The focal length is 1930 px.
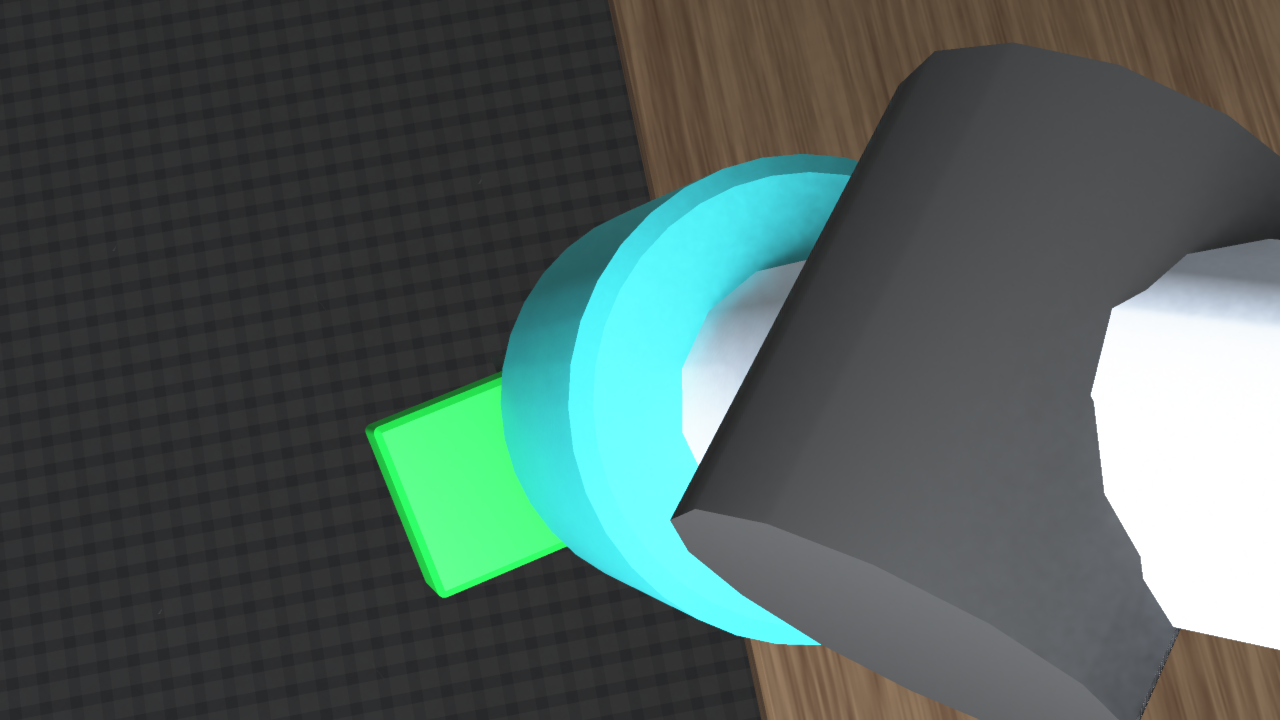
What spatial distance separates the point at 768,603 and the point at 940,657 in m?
0.026

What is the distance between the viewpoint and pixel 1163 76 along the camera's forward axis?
27.97 inches

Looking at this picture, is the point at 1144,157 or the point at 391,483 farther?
the point at 391,483

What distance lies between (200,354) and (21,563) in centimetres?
19.8

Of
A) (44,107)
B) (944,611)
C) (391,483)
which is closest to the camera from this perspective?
(944,611)

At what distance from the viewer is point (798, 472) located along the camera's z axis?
0.187m

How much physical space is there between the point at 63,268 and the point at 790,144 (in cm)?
90.0

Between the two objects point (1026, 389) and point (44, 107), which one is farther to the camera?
point (44, 107)

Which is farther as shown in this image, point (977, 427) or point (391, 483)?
point (391, 483)

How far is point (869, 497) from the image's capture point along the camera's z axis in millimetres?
183

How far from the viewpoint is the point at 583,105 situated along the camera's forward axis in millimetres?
1495

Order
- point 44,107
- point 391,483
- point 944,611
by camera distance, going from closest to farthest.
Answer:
point 944,611, point 391,483, point 44,107

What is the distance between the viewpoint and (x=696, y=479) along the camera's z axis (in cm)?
20.5

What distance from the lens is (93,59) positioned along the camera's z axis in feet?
4.946

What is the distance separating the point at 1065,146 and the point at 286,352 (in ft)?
4.211

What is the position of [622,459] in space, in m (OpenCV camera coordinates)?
(-0.002, 0.014, 0.273)

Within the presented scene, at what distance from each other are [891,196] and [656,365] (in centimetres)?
7.9

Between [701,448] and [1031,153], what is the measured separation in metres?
0.088

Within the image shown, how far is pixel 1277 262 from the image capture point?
185 millimetres

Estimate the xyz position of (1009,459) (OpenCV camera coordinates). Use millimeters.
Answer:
(35, 9, 183)

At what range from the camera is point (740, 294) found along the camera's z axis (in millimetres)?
269

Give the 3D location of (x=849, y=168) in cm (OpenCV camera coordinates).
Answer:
(3.1, -2.8, 28.2)

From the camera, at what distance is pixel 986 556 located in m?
0.180
